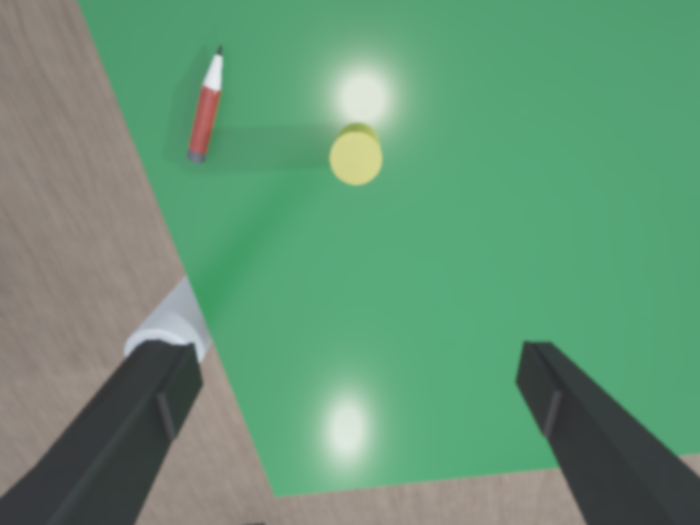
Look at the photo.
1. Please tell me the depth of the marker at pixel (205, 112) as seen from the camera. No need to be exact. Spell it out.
forty centimetres
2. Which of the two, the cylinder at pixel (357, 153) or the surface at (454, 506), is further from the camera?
the surface at (454, 506)
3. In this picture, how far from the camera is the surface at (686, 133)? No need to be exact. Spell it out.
forty-one centimetres
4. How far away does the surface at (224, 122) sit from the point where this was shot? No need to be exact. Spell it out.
forty-two centimetres
